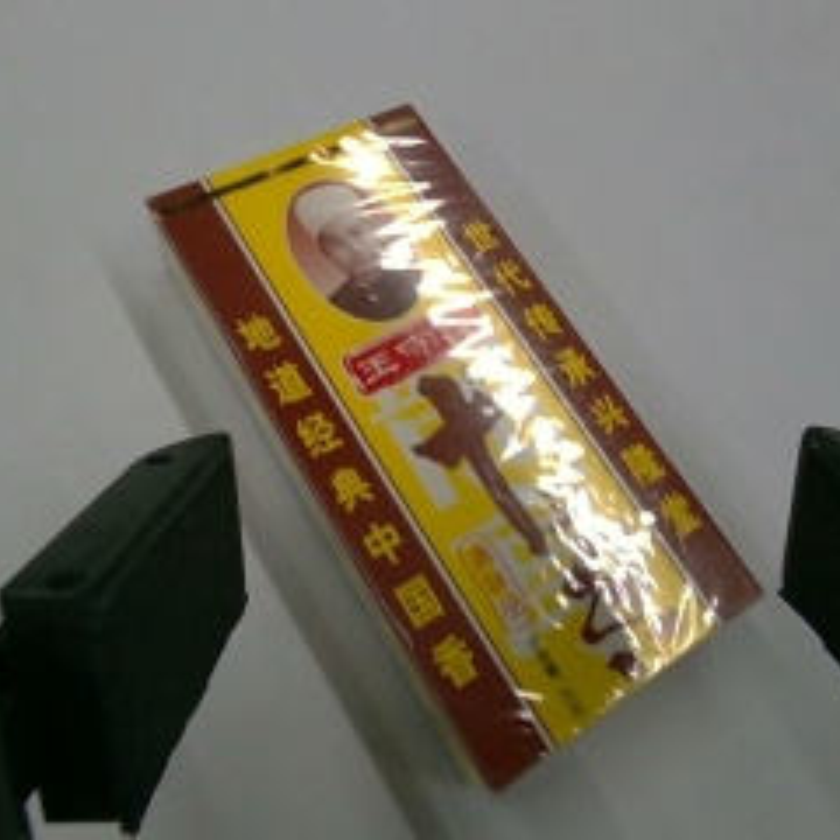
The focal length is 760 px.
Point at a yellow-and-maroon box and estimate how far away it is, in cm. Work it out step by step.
Location: (547, 565)
Opposite edges: (260, 160), (625, 695)
Span in the image = √((625 - 260)² + (695 - 160)²) = 648 px
Actual span ≈ 11.7 cm
Depth = focal length × actual span / span in the image = 760 × 11.7 / 648 = 13.7 cm
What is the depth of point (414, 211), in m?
0.149
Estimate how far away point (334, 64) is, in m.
0.191
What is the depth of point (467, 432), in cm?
13.3
